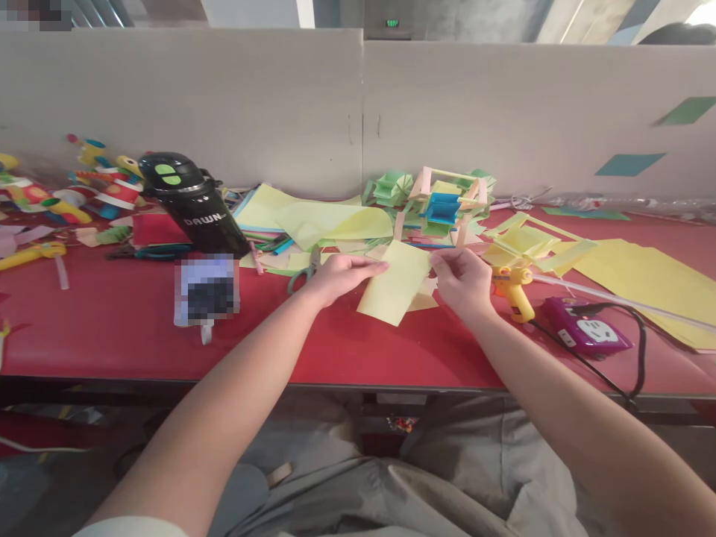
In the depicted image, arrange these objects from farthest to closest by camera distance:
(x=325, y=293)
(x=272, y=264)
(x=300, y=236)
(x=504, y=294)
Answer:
(x=300, y=236)
(x=272, y=264)
(x=504, y=294)
(x=325, y=293)

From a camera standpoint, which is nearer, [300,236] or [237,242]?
[237,242]

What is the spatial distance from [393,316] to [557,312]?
9.90 inches

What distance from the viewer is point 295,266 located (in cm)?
45.4

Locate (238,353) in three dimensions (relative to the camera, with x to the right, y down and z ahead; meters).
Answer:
(-0.124, 0.118, 0.247)

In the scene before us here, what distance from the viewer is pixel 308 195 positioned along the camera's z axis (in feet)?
2.198

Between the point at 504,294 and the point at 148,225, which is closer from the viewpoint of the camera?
the point at 504,294

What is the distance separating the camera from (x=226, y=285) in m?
0.360

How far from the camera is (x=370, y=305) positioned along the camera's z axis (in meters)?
0.309

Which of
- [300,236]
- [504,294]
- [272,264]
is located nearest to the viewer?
[504,294]

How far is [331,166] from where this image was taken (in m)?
0.599

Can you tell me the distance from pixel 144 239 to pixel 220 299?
0.968 ft

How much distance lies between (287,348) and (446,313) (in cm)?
23.7

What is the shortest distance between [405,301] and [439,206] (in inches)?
9.76

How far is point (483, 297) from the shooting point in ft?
0.921

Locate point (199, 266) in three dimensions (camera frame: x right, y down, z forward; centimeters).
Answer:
(-25.7, -0.4, 38.7)

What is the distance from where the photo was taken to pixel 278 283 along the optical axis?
0.424 metres

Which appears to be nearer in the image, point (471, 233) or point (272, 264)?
point (272, 264)

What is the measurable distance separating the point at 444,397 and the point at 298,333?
14.10 inches

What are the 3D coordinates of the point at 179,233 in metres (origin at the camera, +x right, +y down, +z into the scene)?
(-0.358, -0.093, 0.476)

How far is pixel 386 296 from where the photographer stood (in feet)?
1.024

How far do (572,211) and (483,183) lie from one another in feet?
1.261

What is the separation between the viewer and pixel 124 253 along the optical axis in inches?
19.35
